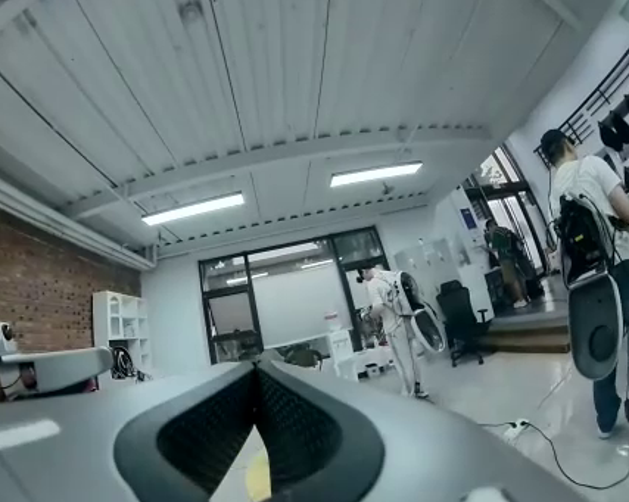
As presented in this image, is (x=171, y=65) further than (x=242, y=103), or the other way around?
(x=242, y=103)

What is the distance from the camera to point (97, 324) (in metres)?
1.892

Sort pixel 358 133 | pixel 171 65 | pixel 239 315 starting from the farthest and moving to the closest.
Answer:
pixel 239 315, pixel 358 133, pixel 171 65

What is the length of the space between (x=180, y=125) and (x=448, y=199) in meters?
5.041

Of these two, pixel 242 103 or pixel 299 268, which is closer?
pixel 242 103

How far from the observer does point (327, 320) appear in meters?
3.316

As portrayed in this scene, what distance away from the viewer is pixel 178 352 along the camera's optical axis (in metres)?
3.098

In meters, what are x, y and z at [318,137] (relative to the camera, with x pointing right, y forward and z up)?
(0.083, 2.219, 1.171)

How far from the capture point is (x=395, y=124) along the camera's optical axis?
7.617ft

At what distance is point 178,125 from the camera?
58.94 inches

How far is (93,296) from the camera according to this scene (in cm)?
198.1

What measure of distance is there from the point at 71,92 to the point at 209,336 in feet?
12.479

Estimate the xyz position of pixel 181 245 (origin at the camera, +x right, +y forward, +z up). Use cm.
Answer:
(-236.1, 353.9, 11.6)

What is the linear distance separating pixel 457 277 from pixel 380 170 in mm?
2406

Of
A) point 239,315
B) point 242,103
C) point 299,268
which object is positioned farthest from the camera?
point 299,268

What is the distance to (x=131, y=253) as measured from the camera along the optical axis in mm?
2670

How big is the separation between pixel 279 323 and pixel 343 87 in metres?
3.454

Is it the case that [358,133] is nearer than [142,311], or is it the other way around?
[358,133]

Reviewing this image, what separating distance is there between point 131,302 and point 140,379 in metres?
1.249

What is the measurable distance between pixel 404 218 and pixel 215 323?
13.239 feet

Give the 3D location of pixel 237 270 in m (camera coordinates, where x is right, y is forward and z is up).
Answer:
(-1.385, 3.901, -0.354)

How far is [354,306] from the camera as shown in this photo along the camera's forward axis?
3.969 metres

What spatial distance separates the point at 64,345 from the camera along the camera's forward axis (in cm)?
136.5
